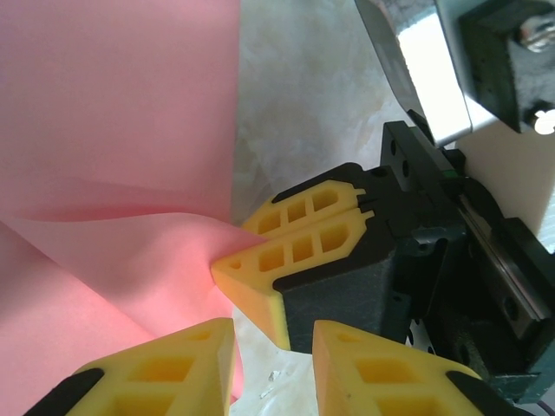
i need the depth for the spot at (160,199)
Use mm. That's 128 millimeters.
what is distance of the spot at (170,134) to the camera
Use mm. I'd estimate 126 millimeters.
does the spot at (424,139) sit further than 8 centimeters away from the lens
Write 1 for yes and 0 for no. 1
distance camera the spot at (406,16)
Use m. Its depth is about 0.070 meters.
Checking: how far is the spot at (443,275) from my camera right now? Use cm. 10.5 centimeters.
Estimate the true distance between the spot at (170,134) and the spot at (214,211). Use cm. Around 3.8 centimeters.
